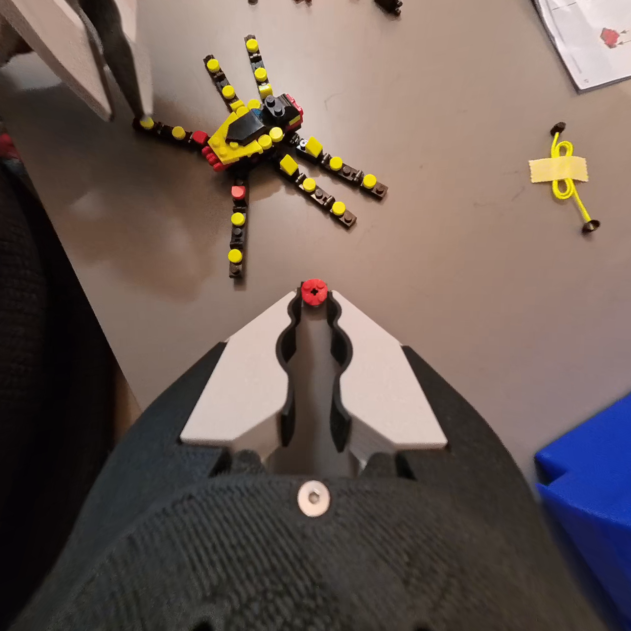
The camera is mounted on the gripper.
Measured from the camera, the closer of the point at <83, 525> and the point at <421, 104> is the point at <83, 525>.
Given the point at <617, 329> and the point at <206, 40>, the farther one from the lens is the point at <206, 40>.
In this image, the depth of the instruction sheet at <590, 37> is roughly 178 mm.
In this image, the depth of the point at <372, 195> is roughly 170 mm.
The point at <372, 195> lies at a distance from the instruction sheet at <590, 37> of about 185 mm.
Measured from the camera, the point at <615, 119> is 172 mm away.
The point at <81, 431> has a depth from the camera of 166 mm.
